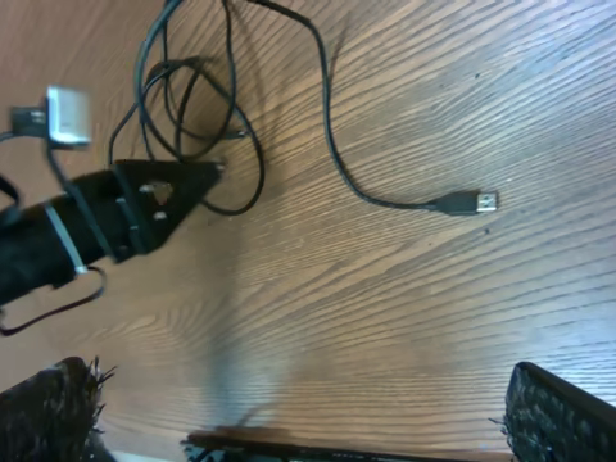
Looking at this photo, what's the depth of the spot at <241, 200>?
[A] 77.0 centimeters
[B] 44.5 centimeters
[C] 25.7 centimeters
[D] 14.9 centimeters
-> B
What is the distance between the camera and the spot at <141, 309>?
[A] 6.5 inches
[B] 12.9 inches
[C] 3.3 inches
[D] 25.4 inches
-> D
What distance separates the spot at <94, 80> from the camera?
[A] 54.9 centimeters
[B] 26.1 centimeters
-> A
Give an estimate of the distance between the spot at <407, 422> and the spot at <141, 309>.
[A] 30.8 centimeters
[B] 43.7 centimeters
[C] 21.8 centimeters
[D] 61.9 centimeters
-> B
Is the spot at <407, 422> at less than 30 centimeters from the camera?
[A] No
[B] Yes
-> A
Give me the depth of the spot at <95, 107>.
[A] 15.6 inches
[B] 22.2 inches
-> B
